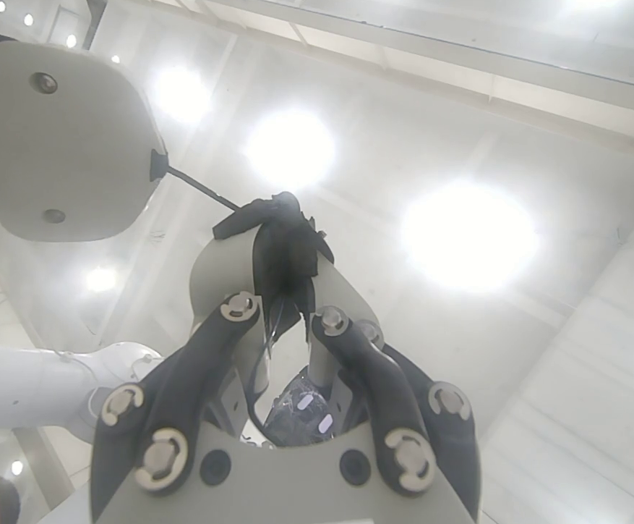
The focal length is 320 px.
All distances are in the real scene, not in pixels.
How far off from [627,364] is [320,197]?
15.766ft

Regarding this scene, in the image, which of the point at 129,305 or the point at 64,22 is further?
the point at 64,22

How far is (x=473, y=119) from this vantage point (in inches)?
193.89

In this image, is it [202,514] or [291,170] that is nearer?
[202,514]

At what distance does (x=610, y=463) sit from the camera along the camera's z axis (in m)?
4.81

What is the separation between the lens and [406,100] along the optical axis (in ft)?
16.64

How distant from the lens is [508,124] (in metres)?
4.84

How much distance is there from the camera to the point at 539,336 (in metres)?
5.15

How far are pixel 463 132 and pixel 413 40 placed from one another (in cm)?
154.8

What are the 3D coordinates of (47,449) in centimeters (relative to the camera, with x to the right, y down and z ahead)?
(-431.7, 294.7, 506.5)

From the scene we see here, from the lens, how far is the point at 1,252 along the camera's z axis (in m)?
5.84

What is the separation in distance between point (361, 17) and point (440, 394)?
5.65 m

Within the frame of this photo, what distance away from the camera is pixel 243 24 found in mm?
5180

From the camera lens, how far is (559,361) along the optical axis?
5018 mm

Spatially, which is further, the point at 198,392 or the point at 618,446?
the point at 618,446

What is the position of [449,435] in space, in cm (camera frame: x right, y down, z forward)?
(2.8, 3.6, 7.4)

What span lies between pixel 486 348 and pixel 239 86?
5836mm

